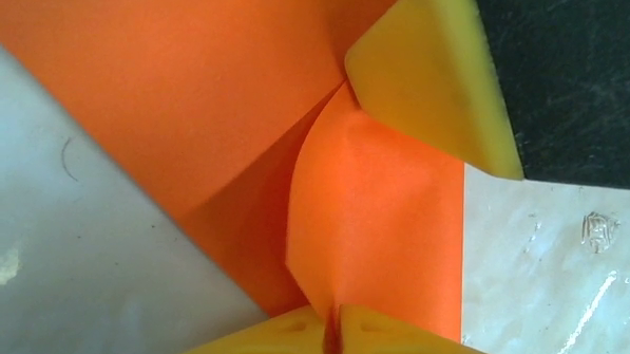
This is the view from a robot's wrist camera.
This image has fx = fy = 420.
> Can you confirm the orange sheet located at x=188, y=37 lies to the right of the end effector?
No
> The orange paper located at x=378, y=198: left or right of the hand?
Right
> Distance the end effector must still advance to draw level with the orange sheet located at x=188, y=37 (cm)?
1.2 centimetres
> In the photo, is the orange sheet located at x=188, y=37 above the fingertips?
Yes
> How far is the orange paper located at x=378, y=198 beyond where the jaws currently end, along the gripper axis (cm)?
1.5 centimetres
